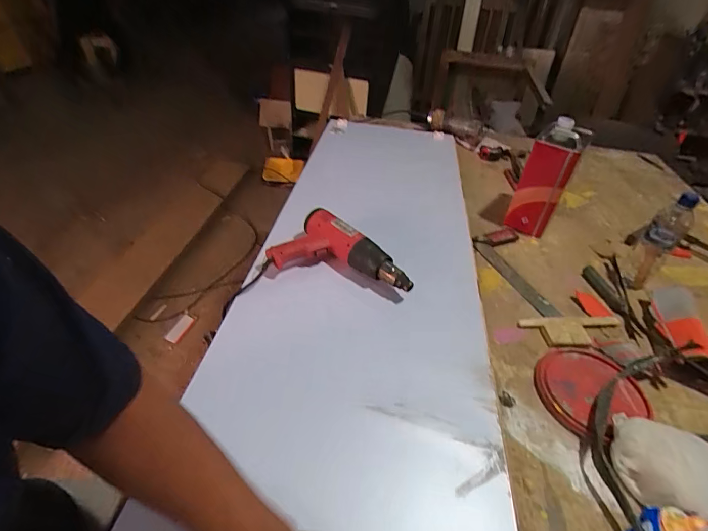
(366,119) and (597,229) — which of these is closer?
(597,229)

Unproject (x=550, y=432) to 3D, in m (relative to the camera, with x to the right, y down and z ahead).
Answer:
(0.305, 0.259, 0.596)

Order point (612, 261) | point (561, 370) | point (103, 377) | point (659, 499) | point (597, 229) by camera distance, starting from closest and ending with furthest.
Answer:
point (103, 377), point (659, 499), point (561, 370), point (612, 261), point (597, 229)

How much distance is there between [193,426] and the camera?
1.309 feet

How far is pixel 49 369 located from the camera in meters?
0.281

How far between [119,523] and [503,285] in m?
0.773

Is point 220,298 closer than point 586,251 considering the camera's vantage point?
No

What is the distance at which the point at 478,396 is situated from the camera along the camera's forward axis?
1.991ft

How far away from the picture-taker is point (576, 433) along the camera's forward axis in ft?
1.949

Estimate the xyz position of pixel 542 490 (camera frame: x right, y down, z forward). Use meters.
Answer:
(0.260, 0.310, 0.530)

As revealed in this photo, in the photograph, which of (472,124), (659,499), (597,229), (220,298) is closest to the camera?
(659,499)

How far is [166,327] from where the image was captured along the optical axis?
71.78 inches

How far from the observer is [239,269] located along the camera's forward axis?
2257 mm

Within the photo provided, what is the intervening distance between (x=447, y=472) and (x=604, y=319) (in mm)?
502

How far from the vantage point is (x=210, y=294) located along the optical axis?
2.030 meters

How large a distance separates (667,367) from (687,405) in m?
0.071

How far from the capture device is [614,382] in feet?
2.120

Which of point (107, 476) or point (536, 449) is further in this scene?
point (536, 449)

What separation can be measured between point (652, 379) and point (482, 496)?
16.86 inches

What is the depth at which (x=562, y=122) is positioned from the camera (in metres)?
0.973

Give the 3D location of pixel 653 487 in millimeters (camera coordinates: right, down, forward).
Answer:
(404, 300, 520)

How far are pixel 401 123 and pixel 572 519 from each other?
1423mm

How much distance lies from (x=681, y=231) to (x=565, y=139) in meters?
0.317
